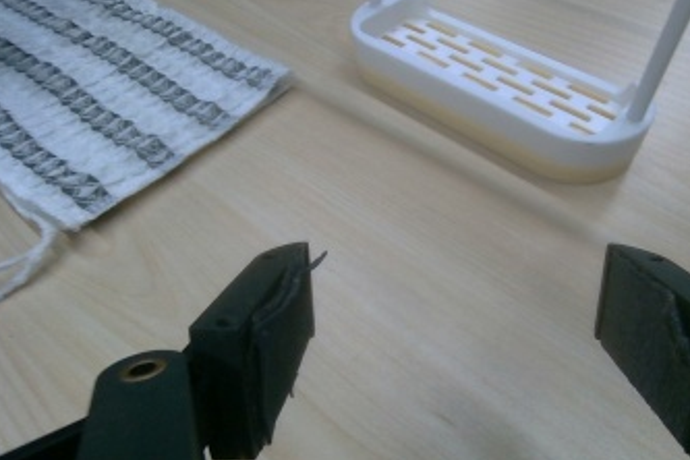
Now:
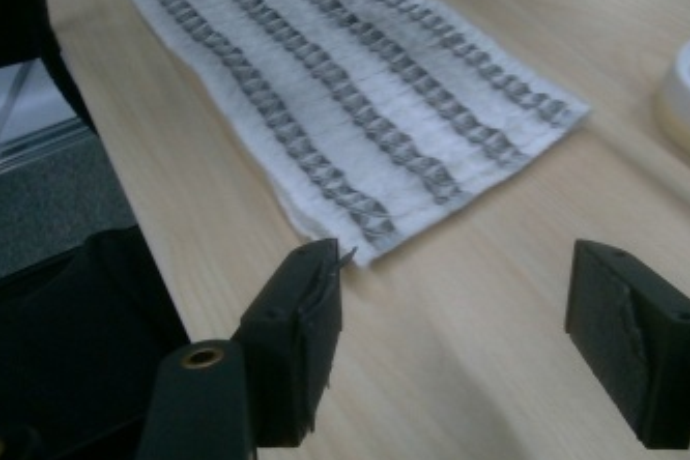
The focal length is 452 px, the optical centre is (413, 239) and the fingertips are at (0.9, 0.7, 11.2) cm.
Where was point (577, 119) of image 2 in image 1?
[277, 79]
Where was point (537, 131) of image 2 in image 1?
[245, 95]
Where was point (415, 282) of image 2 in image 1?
[136, 235]
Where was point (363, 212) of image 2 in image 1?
[76, 185]
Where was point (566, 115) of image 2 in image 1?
[270, 78]
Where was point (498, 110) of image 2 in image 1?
[216, 87]
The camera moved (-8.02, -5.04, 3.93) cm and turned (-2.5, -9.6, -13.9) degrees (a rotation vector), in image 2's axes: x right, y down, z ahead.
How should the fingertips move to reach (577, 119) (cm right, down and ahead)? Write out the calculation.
In image 1: (277, 79)
Lens distortion: small
With the camera's turn undone = (277, 79) rotated by (2.5, 9.6, 13.9) degrees = (398, 43)
Shift in x = 398 - 577 = -179 px
Pixels from centre = 398 - 413 = -15 px
Depth = (focal length · move right - pixels from centre · move ahead) / shift = (452 · (-8.02) - (-15) · 3.93) / (-179) = (-3625.04 - (-58.95)) / (-179) = -3566.09 / (-179) = 19.9 cm
Right of the camera = (x - centre x) · depth / focal length = (577 - 413) · 19.9 / 452 = 7.2 cm
Down from the camera = (y - centre y) · depth / focal length = (119 - 239) · 19.9 / 452 = -5.3 cm
Offset = (right, down, depth) - fingertips = (7.2, -5.3, 19.9) - (0.9, 0.7, 11.2) = (6.3, -6.0, 8.7) cm
Would the fingertips close on that exact spot? no
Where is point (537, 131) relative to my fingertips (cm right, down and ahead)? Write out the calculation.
In image 1: (245, 95)
Lens distortion: small
With the camera's turn undone = (245, 95) rotated by (2.5, 9.6, 13.9) degrees = (364, 53)
Shift in x = 364 - 537 = -173 px
Pixels from centre = 364 - 413 = -49 px
Depth = (focal length · move right - pixels from centre · move ahead) / shift = (452 · (-8.02) - (-49) · 3.93) / (-173) = (-3625.04 - (-192.57)) / (-173) = -3432.47 / (-173) = 19.8 cm
Right of the camera = (x - centre x) · depth / focal length = (537 - 413) · 19.8 / 452 = 5.4 cm
Down from the camera = (y - centre y) · depth / focal length = (131 - 239) · 19.8 / 452 = -4.7 cm
Offset = (right, down, depth) - fingertips = (5.4, -4.7, 19.8) - (0.9, 0.7, 11.2) = (4.5, -5.4, 8.6) cm
Would the fingertips close on that exact spot? no
